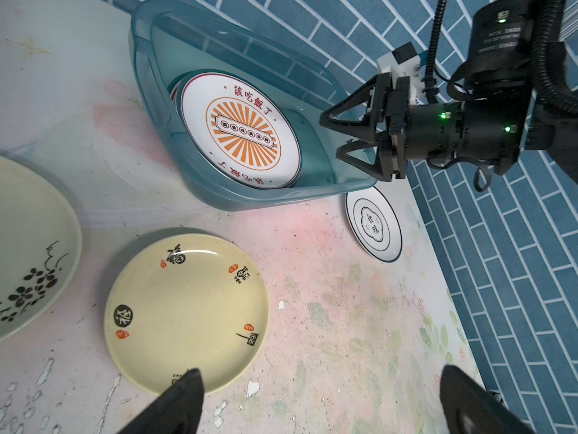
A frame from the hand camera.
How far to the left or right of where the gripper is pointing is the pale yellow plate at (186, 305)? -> From here, 5.6 in to the left.
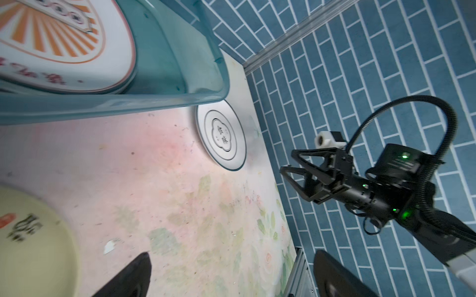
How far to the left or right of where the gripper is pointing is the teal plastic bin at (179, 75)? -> From here, 4.2 in to the left.
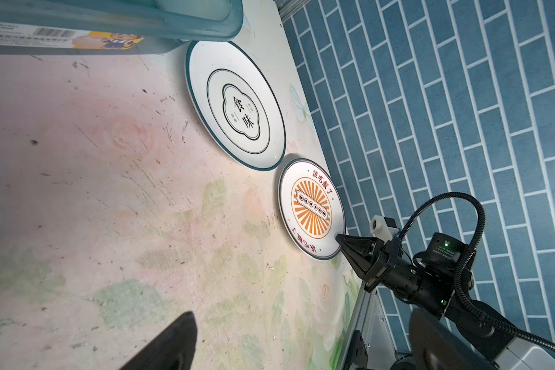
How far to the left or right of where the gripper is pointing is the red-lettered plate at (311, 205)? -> From here, 0.6 in to the right.
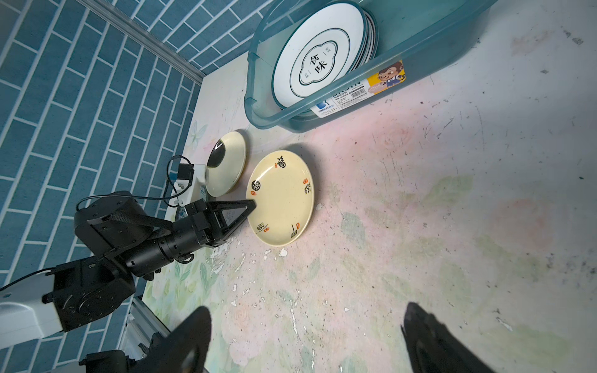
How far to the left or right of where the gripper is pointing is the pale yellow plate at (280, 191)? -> From here, 1.6 in to the left.
